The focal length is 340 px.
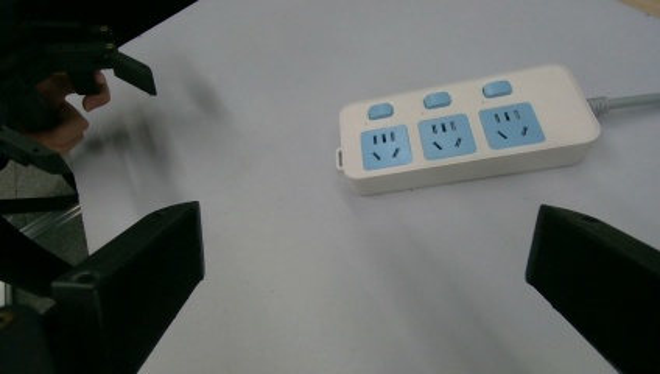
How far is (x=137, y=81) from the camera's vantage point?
0.285 m

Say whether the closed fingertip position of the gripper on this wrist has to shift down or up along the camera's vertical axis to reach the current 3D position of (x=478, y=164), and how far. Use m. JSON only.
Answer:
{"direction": "up", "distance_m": 0.021}

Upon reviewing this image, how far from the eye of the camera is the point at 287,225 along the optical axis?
26.7 centimetres

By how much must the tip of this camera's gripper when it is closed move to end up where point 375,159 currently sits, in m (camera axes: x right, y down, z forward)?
(0.024, -0.026, 0.126)

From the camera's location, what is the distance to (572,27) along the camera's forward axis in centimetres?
28.4

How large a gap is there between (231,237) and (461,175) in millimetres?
183

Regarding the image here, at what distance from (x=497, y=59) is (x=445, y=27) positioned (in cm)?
6.4

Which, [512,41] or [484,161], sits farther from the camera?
[512,41]

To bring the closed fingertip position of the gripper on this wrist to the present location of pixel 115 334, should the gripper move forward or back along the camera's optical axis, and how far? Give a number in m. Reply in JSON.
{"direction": "back", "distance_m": 0.052}

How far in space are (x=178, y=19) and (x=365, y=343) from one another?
18.38 inches

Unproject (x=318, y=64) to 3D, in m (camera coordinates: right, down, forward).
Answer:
(-0.011, -0.124, 0.343)

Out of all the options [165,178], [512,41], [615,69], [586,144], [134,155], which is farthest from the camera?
[134,155]

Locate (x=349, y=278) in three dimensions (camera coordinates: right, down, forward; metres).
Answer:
(0.014, 0.063, 0.235)

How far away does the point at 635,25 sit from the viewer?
0.270m

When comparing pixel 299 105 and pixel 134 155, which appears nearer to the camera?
pixel 299 105

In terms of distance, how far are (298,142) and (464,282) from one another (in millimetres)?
176

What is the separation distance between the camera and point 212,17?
0.437m

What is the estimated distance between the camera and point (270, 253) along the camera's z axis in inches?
10.22

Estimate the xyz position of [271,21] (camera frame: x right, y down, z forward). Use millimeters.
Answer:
(-68, -196, 399)

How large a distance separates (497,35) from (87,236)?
41.9 cm

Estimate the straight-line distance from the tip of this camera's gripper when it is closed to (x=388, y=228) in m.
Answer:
0.138

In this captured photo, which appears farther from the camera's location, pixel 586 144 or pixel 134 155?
pixel 134 155

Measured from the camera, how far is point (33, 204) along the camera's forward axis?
121.9 centimetres

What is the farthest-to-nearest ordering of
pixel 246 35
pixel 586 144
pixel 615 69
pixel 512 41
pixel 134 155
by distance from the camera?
1. pixel 246 35
2. pixel 134 155
3. pixel 512 41
4. pixel 615 69
5. pixel 586 144

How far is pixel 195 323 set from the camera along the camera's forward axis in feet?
0.817

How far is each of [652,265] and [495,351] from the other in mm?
158

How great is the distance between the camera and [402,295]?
0.221 meters
